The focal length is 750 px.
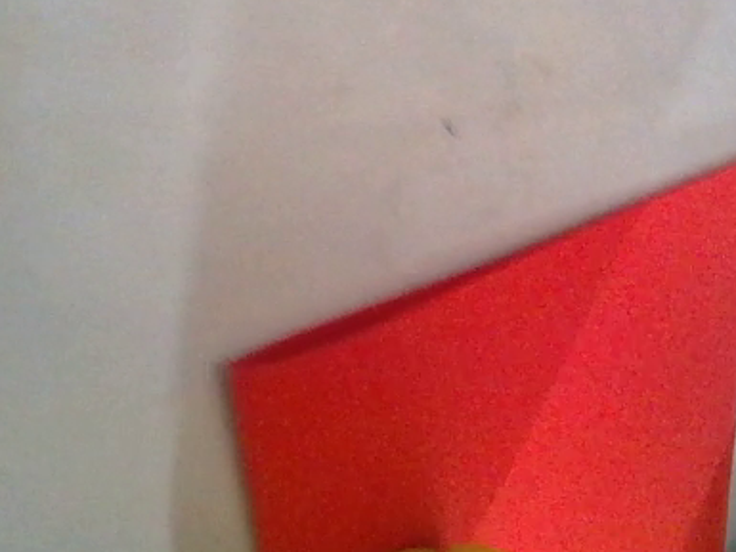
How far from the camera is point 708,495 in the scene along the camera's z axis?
0.448 feet

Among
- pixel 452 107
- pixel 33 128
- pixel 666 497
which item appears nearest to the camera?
pixel 33 128

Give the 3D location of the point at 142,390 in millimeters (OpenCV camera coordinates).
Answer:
(-18, 9, 63)

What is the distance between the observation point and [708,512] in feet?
0.455

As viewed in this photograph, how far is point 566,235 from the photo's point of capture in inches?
3.61

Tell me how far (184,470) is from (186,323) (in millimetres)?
14

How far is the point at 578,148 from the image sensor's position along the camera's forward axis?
89 mm

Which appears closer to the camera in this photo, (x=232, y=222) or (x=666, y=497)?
(x=232, y=222)

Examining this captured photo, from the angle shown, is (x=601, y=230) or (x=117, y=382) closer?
(x=117, y=382)

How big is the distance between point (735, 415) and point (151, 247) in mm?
117

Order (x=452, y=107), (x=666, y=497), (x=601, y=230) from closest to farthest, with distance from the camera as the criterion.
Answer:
(x=452, y=107) < (x=601, y=230) < (x=666, y=497)

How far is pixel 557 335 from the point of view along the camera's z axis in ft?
0.313

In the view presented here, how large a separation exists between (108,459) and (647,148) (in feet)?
0.247

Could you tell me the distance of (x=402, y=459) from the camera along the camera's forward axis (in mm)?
83

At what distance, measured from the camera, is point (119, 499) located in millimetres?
64

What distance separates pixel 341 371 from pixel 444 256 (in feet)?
0.055

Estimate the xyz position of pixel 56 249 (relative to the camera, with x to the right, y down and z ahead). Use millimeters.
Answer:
(-23, -2, 56)

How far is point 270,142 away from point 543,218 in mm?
38

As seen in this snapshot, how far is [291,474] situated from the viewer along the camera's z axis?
7.4 centimetres

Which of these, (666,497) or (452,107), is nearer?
(452,107)

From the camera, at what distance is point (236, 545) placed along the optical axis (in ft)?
0.239

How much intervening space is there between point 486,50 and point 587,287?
36mm

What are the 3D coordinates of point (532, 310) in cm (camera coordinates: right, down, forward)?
(2.0, 0.4, 9.1)
